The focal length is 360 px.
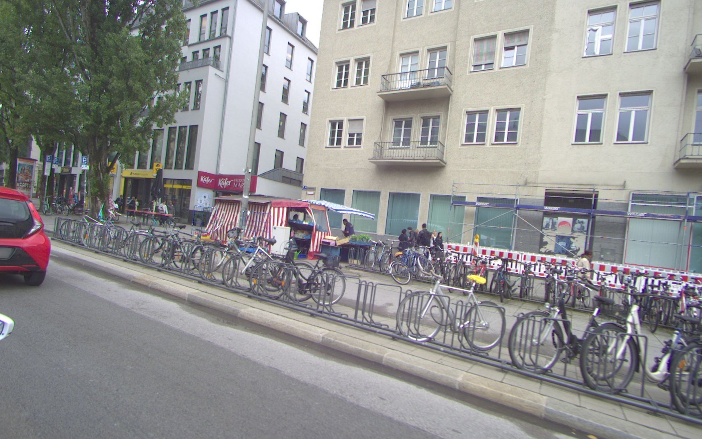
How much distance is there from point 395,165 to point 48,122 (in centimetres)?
1948

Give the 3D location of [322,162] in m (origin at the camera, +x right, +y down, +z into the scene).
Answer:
(-2.09, -4.39, 24.78)

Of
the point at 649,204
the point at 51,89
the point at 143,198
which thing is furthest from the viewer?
the point at 143,198

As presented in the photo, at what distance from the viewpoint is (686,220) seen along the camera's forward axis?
14.0 meters

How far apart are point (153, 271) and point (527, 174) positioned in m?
16.9

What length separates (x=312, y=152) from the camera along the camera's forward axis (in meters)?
25.3

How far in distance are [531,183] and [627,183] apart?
12.4ft

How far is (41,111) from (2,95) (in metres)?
12.0

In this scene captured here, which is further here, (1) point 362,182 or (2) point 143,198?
(2) point 143,198

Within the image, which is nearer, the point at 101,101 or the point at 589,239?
the point at 589,239

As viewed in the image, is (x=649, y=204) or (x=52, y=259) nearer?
(x=52, y=259)

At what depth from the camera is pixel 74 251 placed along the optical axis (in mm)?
9088

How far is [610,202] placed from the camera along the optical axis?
16.2 m

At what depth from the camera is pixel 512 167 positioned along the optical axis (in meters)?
18.4

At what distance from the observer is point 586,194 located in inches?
671

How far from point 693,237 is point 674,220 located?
38.5 inches

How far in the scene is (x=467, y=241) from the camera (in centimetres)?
1936

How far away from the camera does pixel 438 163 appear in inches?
778

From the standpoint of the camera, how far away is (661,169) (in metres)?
15.3

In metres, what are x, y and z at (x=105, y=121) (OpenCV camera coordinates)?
(-12.57, -5.29, 18.37)

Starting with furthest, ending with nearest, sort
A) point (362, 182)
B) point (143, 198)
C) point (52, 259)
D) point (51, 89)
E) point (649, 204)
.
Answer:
point (143, 198) → point (362, 182) → point (51, 89) → point (649, 204) → point (52, 259)

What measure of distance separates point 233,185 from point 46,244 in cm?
2410

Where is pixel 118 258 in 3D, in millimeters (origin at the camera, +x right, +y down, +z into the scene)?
(-5660, 670, 8711)
